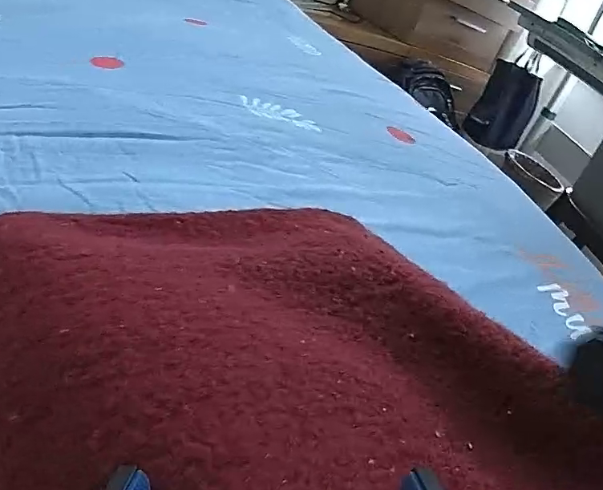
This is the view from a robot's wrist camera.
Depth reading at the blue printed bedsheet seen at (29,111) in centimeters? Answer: That's 46.3 cm.
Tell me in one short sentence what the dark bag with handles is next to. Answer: The dark bag with handles is next to a backpack.
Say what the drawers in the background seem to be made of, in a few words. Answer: Wood, or something wood-look
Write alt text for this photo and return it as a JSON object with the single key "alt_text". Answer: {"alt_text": "A dark red fuzzy cloth lies on a light blue printed sheet, with bags and wooden drawers in the background."}
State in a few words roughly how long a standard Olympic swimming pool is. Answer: About 50 metres
